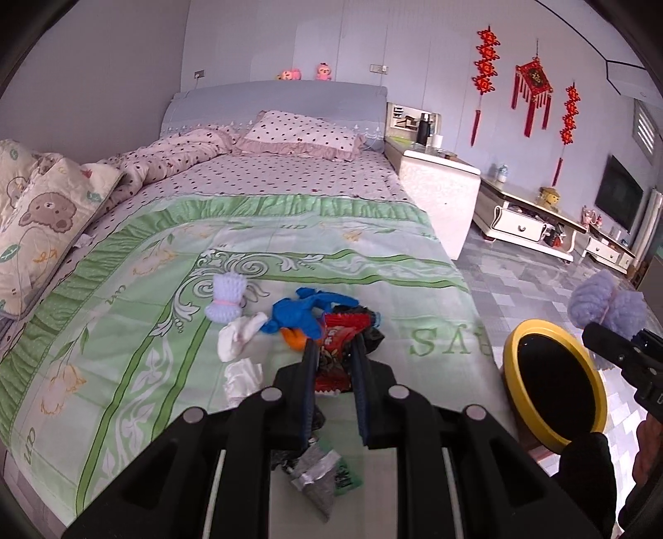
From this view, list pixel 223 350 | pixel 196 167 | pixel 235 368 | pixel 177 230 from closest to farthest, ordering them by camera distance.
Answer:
pixel 235 368, pixel 223 350, pixel 177 230, pixel 196 167

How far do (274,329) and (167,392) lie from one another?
0.571 ft

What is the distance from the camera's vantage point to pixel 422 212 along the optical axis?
79.3 centimetres

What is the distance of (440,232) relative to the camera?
1.306 m

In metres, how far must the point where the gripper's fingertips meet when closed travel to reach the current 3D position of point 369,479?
0.180

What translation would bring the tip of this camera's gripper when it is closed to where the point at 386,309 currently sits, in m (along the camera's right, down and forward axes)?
(0.089, 0.008, 0.271)

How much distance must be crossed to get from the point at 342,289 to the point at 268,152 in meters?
1.357

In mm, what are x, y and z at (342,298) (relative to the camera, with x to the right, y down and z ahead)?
(14, 21, 336)

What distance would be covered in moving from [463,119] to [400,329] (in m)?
2.422

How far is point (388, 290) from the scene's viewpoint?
1.439 ft

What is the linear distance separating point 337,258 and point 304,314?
0.732ft

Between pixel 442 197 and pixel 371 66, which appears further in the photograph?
pixel 371 66

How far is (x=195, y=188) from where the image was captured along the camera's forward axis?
0.870 metres

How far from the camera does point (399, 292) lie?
434 mm

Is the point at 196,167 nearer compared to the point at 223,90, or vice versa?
the point at 196,167

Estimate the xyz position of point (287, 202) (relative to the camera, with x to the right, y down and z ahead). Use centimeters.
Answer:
(-13.5, -24.6, 75.3)

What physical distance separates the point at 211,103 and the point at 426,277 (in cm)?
228.1

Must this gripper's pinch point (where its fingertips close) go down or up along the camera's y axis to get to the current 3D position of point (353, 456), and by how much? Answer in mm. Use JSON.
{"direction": "down", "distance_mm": 145}

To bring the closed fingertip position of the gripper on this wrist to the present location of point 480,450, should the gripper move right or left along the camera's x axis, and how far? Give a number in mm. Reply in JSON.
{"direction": "right", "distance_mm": 38}

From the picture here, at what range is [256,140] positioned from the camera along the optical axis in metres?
1.413

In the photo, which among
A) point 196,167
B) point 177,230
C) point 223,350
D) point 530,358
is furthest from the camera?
point 196,167

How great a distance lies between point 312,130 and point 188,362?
5.252 ft

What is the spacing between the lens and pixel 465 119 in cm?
178.2

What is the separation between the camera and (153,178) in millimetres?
938

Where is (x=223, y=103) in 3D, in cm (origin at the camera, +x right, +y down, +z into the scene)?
(-91.8, -152.2, 161.8)

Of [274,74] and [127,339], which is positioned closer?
[127,339]

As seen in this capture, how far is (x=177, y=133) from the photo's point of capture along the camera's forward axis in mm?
1406
